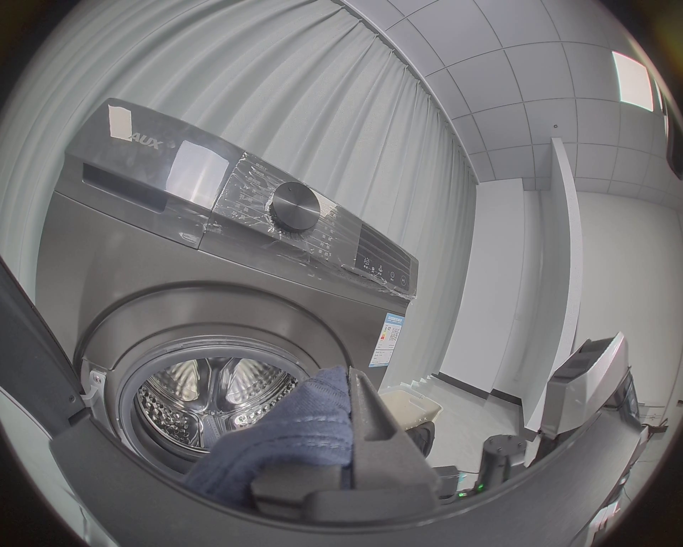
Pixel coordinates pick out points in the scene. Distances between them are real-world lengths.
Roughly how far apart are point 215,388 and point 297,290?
1.571ft

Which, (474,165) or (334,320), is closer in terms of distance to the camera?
(334,320)

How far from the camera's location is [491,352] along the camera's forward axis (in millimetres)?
1691

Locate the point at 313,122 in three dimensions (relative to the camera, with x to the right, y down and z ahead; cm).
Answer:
(-13.4, -72.7, 73.4)

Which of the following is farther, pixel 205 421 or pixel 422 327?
pixel 422 327

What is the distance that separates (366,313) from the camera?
0.302 meters

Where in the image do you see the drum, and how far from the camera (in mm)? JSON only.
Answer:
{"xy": [206, 399], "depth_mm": 404}

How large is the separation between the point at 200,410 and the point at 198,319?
49.7cm

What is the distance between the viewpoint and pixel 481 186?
2317 mm

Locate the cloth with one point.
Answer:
(298, 434)

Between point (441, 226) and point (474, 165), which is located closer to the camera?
point (441, 226)

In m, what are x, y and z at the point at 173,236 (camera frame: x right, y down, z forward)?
(-0.163, -0.035, 0.140)

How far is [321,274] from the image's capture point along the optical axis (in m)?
0.241

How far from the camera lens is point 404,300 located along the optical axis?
36.1 centimetres

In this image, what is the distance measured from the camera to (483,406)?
1.348 m

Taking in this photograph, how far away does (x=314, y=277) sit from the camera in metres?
0.236

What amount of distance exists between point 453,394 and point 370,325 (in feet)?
7.050

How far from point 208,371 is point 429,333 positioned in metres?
1.791

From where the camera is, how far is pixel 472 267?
7.031ft
